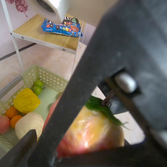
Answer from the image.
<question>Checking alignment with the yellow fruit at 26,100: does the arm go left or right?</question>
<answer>left</answer>
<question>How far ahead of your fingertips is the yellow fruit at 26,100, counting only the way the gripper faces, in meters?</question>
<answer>~0.16 m</answer>
